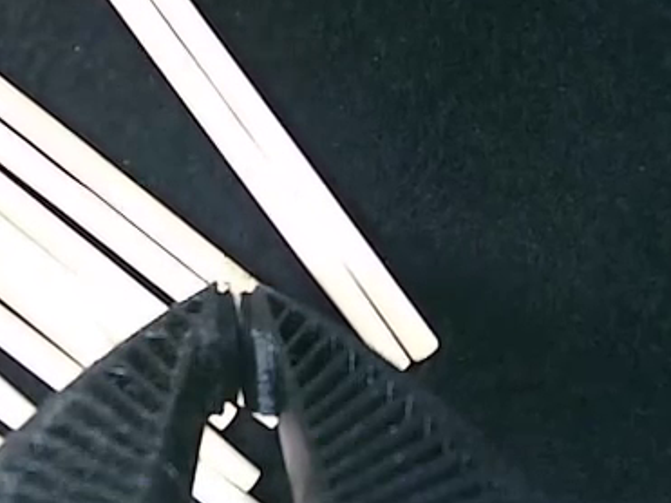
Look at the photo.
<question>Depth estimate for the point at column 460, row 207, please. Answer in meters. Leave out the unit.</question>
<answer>0.153</answer>
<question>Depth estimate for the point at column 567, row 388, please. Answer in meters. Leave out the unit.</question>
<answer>0.156</answer>
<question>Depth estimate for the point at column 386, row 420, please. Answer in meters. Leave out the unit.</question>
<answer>0.104</answer>
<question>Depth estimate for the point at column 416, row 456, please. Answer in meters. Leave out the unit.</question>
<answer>0.097</answer>
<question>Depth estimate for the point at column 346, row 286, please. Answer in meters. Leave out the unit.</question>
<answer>0.150</answer>
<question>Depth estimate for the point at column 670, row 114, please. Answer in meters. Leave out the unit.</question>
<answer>0.157</answer>
